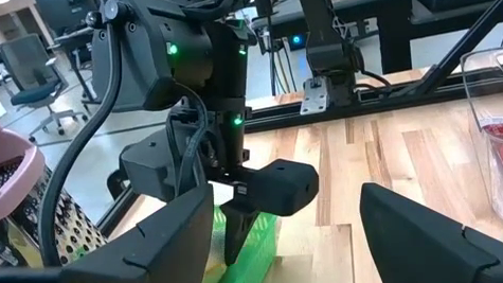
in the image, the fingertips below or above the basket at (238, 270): above
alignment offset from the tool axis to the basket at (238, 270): 3.0 cm to the left; 18.8 cm down
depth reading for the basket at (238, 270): 34.2 cm
